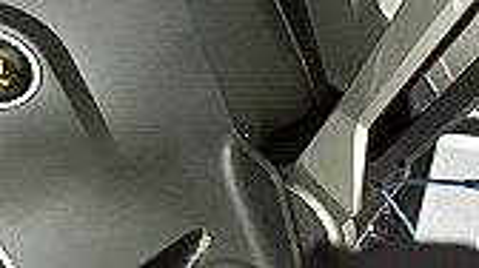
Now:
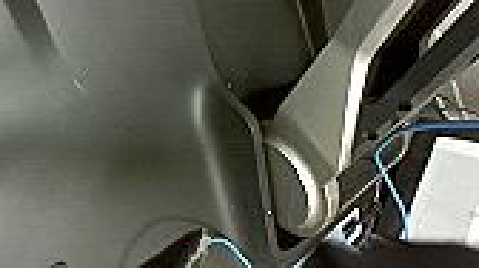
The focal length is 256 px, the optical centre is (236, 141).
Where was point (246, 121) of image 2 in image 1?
[269, 174]
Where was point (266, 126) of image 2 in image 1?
[286, 175]
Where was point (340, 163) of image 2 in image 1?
[354, 209]
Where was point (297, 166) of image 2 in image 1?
[317, 210]
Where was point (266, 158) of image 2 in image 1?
[289, 202]
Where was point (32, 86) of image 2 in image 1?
[100, 176]
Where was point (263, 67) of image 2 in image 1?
[274, 112]
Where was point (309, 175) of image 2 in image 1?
[329, 218]
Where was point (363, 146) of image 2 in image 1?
[372, 193]
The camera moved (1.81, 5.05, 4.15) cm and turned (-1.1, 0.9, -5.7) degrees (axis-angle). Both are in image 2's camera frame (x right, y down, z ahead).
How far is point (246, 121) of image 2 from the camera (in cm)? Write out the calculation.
In image 1: (269, 174)
Lens distortion: small
Corrected for the turn = (269, 174) rotated by (1.1, -0.9, 5.7) degrees = (262, 172)
Parallax in y = 172 - 121 = 51 px
Pixels from centre = 172 - 141 = 31 px
Depth = (focal length * move down - pixels from centre * move ahead) / parallax = (256 * 5.05 - 31 * 4.15) / 51 = (1292.8 - 128.65) / 51 = 1164.15 / 51 = 22.8 cm
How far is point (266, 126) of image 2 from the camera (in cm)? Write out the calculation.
In image 1: (286, 175)
Lens distortion: small
Corrected for the turn = (286, 175) rotated by (1.1, -0.9, 5.7) degrees = (278, 174)
Parallax in y = 174 - 126 = 48 px
Pixels from centre = 174 - 141 = 33 px
Depth = (focal length * move down - pixels from centre * move ahead) / parallax = (256 * 5.05 - 33 * 4.15) / 48 = (1292.8 - 136.95) / 48 = 1155.85 / 48 = 24.1 cm
